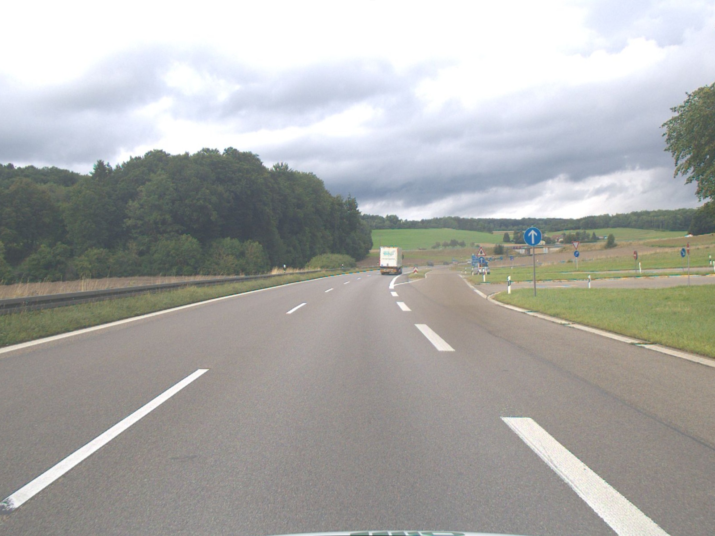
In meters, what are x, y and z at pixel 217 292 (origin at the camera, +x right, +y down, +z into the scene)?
(-6.17, 1.04, 31.88)

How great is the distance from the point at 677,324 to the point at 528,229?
15.1 m

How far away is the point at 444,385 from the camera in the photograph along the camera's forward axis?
30.5ft

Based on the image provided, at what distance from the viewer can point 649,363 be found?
36.9 feet

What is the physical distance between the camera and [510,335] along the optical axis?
15.7 metres

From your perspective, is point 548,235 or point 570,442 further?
point 548,235

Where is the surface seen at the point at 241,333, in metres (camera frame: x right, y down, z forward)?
(-2.52, 1.35, 15.74)

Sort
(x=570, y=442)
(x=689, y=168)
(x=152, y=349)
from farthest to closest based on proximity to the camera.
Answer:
1. (x=689, y=168)
2. (x=152, y=349)
3. (x=570, y=442)

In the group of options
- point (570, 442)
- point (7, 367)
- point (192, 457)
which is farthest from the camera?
point (7, 367)

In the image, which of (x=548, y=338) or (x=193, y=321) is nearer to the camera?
(x=548, y=338)

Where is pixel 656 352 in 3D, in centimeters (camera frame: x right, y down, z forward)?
(525, 142, 1258)

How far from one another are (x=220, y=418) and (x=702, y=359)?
327 inches

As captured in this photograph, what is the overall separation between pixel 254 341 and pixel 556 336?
656cm

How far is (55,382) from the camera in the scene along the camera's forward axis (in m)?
9.05

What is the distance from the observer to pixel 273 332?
52.5 feet

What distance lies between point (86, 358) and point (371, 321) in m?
9.28

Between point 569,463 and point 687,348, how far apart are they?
8.60 meters

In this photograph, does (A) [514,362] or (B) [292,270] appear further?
(B) [292,270]

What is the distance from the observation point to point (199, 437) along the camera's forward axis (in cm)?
633

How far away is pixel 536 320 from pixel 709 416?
41.3 feet

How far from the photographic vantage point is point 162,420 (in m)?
6.97

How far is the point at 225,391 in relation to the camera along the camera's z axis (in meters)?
8.63

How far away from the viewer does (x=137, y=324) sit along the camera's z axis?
1771 centimetres
